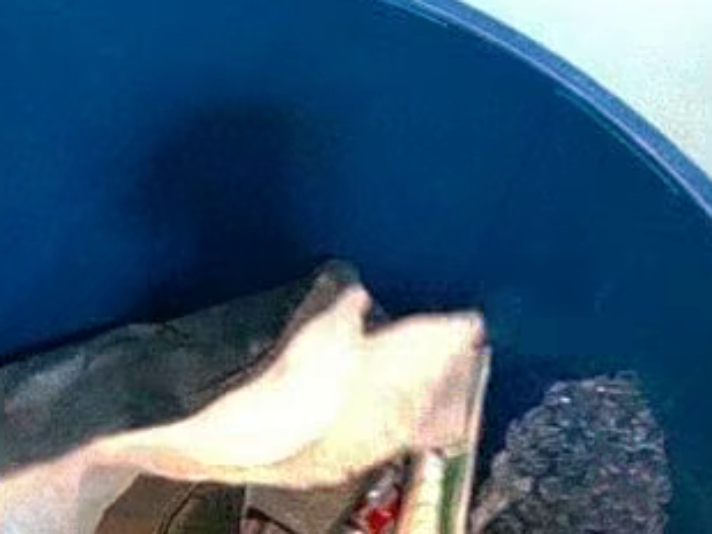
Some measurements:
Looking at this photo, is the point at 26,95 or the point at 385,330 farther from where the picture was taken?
The point at 385,330.
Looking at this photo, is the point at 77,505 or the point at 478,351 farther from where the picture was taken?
The point at 478,351.
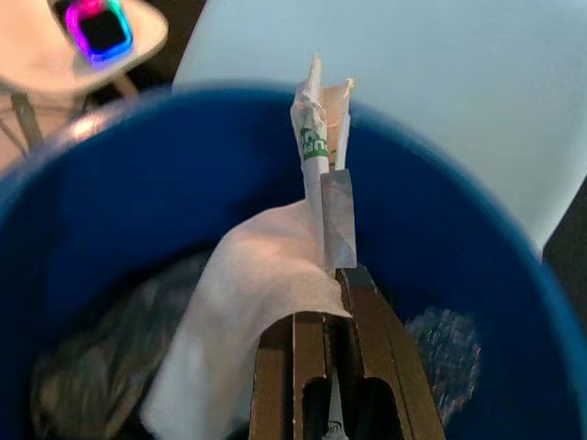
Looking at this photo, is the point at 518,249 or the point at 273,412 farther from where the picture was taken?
The point at 518,249.
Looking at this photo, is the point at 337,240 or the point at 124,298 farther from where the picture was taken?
The point at 124,298.
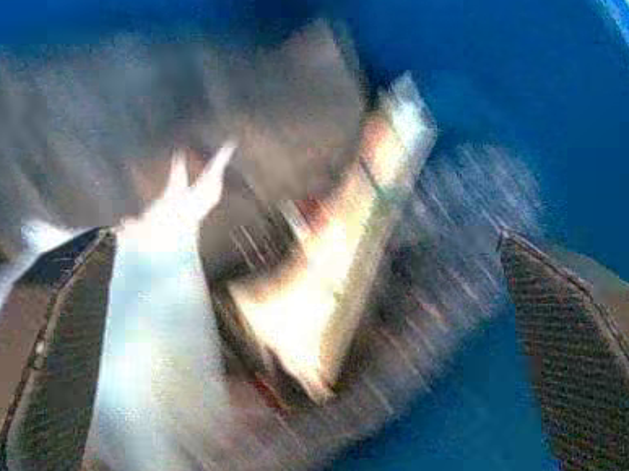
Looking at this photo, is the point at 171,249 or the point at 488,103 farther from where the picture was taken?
The point at 488,103.
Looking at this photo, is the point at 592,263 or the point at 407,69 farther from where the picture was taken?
The point at 407,69.
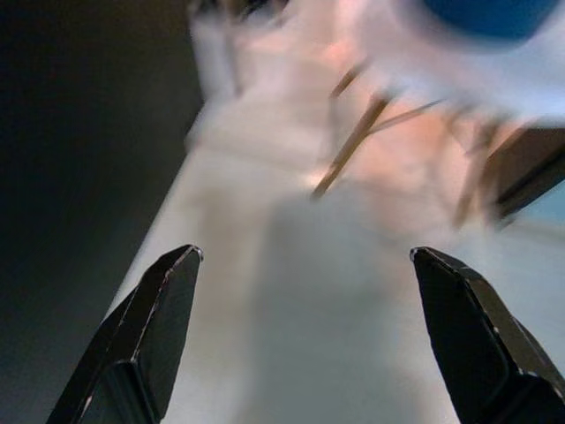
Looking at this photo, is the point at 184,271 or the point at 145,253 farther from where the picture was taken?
The point at 145,253.
